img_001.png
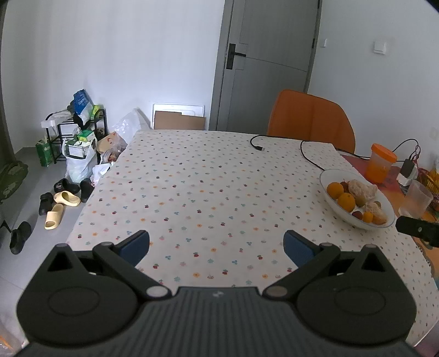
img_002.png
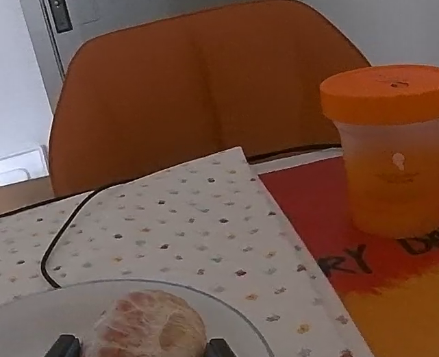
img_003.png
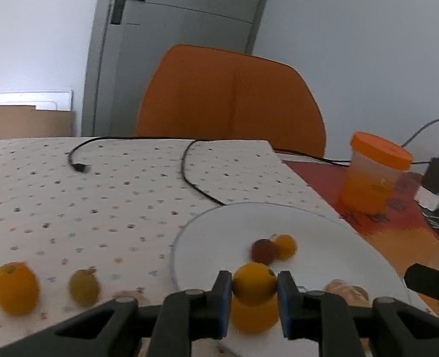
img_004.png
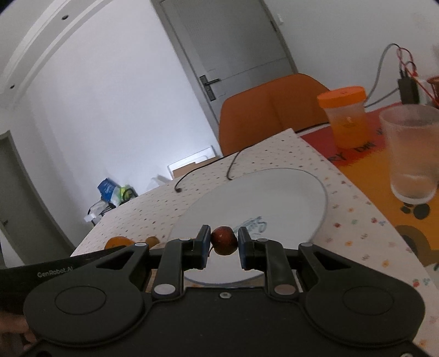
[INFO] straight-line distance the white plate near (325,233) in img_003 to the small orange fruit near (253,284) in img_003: 213 mm
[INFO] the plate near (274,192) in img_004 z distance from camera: 298 mm
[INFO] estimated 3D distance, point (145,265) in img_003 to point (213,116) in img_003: 529 mm
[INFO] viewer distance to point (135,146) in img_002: 694 mm
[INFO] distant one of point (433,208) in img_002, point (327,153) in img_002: Point (327,153) in img_002
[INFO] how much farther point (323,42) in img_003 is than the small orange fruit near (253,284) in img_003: 1064 mm
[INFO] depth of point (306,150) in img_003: 788 mm
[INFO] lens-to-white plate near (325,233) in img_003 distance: 322 mm
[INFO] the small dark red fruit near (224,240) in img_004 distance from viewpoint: 117 mm
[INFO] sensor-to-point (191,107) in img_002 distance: 733 mm
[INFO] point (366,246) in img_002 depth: 353 mm
